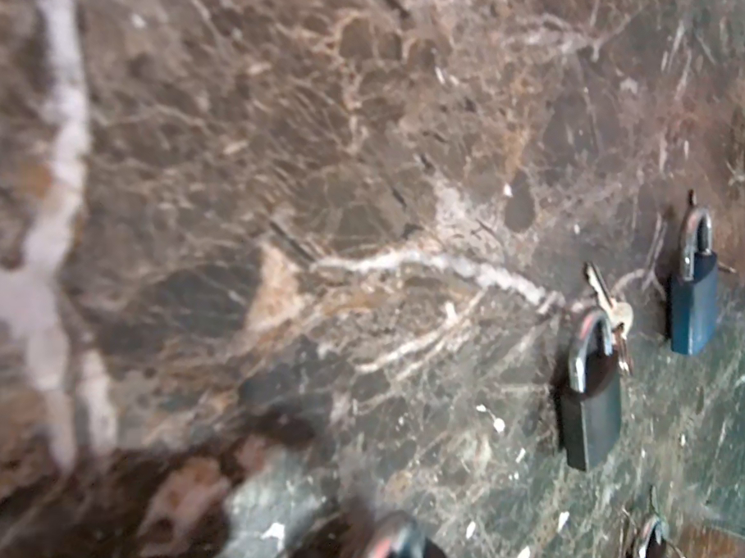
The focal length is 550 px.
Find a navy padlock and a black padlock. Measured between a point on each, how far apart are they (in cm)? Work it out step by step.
Navy padlock: at (692, 292), depth ≈ 24.8 cm
Black padlock: at (593, 394), depth ≈ 18.2 cm
Offset in the image plane ≈ 7.7 cm
Depth offset = 24.8 - 18.2 = 6.6 cm
Distance = √(offset in the image plane² + depth offset²) = √(7.7² + 6.6²) = 10.1 cm
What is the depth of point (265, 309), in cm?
10.0
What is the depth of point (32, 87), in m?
0.071
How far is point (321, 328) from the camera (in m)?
0.110
